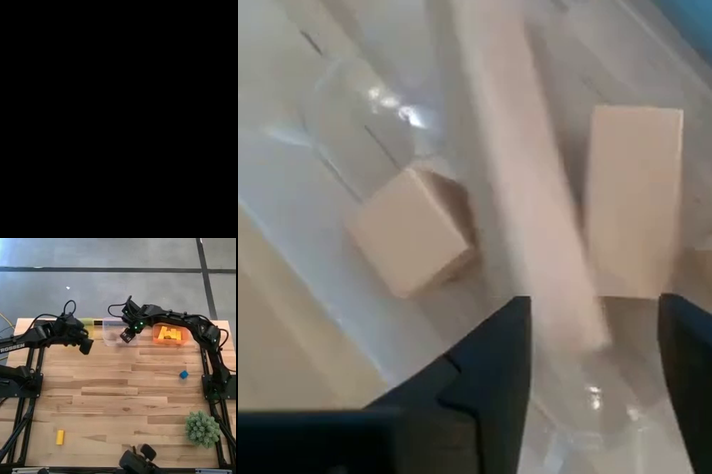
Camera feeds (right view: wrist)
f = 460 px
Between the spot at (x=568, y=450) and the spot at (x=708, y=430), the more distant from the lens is the spot at (x=568, y=450).
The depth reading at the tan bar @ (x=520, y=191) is 5.8 inches.
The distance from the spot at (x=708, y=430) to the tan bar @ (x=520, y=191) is 3.6 inches.
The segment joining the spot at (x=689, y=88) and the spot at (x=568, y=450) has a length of 5.5 inches.
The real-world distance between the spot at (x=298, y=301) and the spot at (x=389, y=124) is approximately 3.0 inches.
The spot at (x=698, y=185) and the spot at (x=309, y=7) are 6.5 inches apart.
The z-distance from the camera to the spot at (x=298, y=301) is 7.5 inches.
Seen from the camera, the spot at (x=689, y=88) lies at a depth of 6.1 inches.
